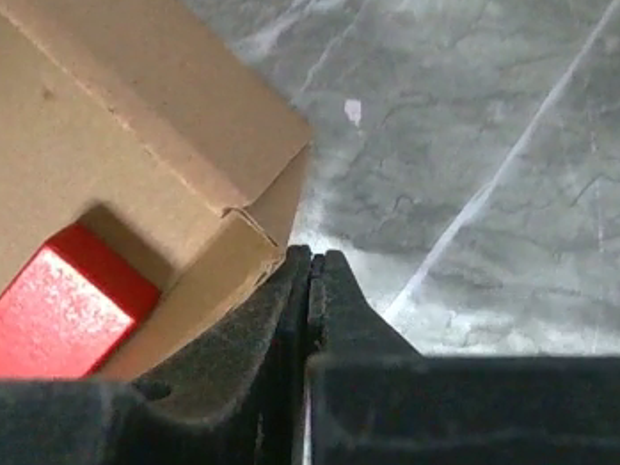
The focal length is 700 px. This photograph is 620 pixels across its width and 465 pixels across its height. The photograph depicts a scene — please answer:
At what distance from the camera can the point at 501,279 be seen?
0.522 feet

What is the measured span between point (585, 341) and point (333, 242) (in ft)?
0.206

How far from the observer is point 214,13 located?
15.0 centimetres

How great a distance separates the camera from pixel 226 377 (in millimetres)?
82

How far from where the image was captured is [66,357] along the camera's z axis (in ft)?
0.564

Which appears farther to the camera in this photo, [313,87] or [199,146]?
[313,87]

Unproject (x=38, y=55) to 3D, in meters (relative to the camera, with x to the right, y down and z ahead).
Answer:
(-0.061, -0.040, 0.157)

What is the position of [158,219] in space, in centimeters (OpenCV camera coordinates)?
(-3.6, -0.3, 16.8)

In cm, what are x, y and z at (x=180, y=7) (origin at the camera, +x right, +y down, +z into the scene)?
(-2.8, -4.9, 14.9)

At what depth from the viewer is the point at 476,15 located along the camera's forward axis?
0.139m

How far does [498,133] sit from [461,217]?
2.1 centimetres

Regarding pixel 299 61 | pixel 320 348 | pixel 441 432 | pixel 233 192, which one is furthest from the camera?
pixel 299 61

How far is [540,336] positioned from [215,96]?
0.092 m

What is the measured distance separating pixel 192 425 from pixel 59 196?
0.138m

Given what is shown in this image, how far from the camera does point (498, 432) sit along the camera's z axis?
0.033m

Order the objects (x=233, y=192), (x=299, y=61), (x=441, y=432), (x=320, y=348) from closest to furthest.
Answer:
(x=441, y=432) < (x=320, y=348) < (x=233, y=192) < (x=299, y=61)

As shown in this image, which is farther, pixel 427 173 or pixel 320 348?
pixel 427 173

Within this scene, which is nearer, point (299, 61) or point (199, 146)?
point (199, 146)

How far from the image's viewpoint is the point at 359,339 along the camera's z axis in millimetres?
94

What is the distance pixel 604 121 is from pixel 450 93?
33mm

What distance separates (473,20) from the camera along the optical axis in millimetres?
140

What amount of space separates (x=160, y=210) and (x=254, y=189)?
2.12 inches

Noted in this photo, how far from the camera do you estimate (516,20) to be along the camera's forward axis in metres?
0.138
